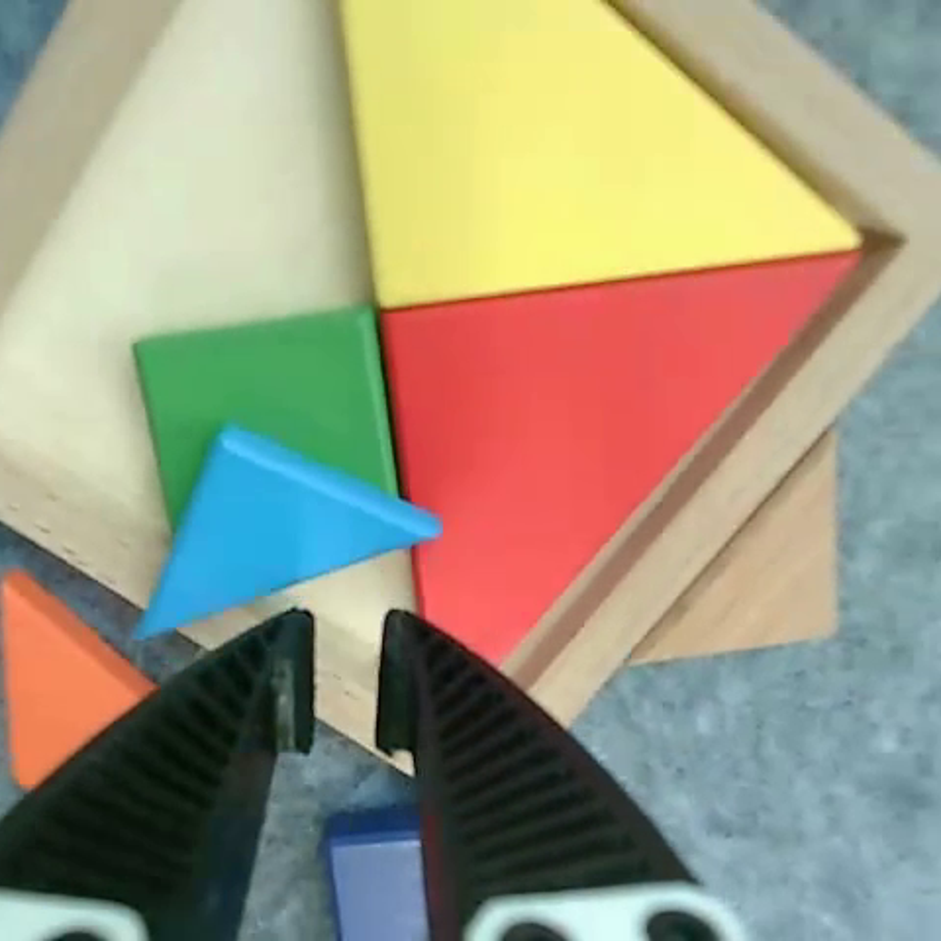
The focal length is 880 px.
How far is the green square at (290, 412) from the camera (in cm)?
13.0
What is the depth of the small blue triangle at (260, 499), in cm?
13.0
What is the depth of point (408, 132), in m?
0.120
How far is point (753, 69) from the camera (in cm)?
11.8
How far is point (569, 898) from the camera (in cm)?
7.4
